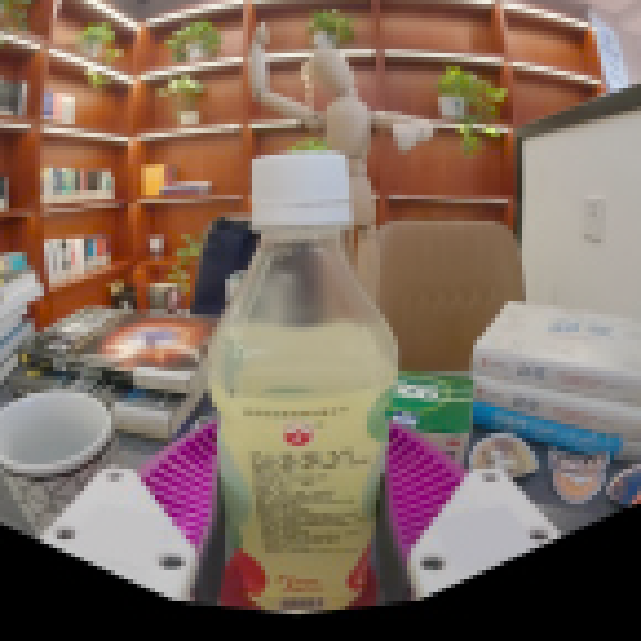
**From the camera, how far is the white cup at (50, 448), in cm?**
18.0 centimeters.

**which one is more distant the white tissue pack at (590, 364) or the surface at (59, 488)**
The white tissue pack at (590, 364).

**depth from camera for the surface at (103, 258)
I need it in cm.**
222.8 centimeters.

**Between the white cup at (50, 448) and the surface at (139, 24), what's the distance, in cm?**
286.9 centimeters.

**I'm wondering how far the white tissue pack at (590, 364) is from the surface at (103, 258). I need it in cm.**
259.6 centimeters.

